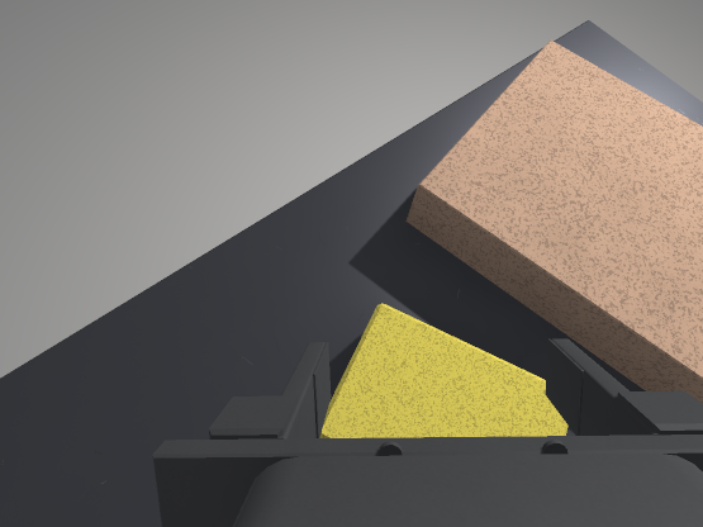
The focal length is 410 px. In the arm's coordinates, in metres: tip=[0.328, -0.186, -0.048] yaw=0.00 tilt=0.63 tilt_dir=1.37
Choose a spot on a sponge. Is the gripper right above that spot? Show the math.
Sponge: pixel (433, 388)
Where the gripper would land if lowered vertically: (415, 386)
Error right in the image ≈ 0.009 m
Error up in the image ≈ -0.001 m
Image right, in the arm's axes = (cos(yaw), sin(yaw)) = (cos(0.00), sin(0.00)) = (1.000, 0.000)
Image up, in the arm's axes = (-sin(yaw), cos(yaw)) = (0.000, 1.000)
Move = error right × image right + error up × image up = 0.009 × (1.000, 0.000) + (-0.001) × (0.000, 1.000) = (0.009, -0.001) m
Target = tip + move = (0.328, -0.186) + (0.009, -0.001) = (0.337, -0.187) m
Length of the move = √(0.009² + (-0.001)²) = 0.009 m
Lined up (within 0.02 m)? 0.009 < 0.02, so yes
